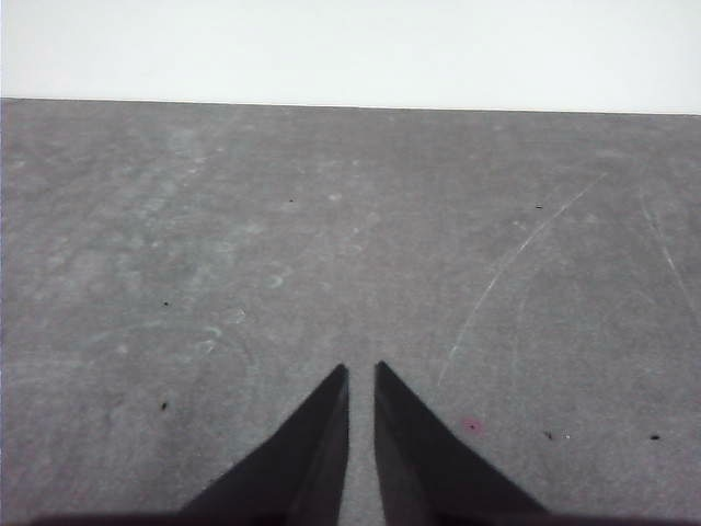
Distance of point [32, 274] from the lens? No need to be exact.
about 35 cm
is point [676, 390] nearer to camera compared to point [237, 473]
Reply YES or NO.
NO
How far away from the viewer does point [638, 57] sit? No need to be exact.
about 63 cm
